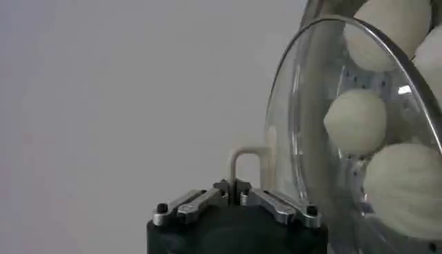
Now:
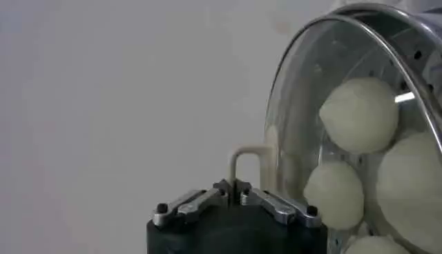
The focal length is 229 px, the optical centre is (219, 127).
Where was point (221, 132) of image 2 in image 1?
[234, 92]
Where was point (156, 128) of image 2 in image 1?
[170, 89]
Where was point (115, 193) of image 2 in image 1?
[132, 152]
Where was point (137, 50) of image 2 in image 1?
[149, 11]
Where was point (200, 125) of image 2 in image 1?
[213, 86]
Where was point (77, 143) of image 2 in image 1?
[92, 105]
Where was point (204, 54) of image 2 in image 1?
[216, 15]
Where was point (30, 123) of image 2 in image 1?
[47, 86]
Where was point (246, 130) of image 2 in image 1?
[259, 90]
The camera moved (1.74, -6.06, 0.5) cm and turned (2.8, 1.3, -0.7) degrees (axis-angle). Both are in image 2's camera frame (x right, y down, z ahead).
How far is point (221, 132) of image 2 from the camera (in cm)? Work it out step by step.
Match in image 1: (234, 92)
Lens distortion: small
Corrected for the turn = (234, 92) rotated by (-2.8, -1.3, 0.7) degrees = (229, 104)
Shift in y = 104 − 132 = -28 px
Pixels from centre = 104 − 127 = -23 px
Depth = (focal length × move down − pixels from centre × move ahead) ÷ shift = (229 × (-6.06) − (-23) × 0.5) ÷ (-28) = (-1387.74 − (-11.5)) ÷ (-28) = -1376.24 ÷ (-28) = 49.2 cm
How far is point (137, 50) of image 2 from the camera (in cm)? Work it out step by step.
Match in image 1: (149, 11)
Lens distortion: small
Corrected for the turn = (149, 11) rotated by (-2.8, -1.3, 0.7) degrees = (146, 23)
Shift in y = 23 − 50 = -27 px
Pixels from centre = 23 − 127 = -104 px
Depth = (focal length × move down − pixels from centre × move ahead) ÷ shift = (229 × (-6.06) − (-104) × 0.5) ÷ (-27) = (-1387.74 − (-52)) ÷ (-27) = -1335.74 ÷ (-27) = 49.5 cm
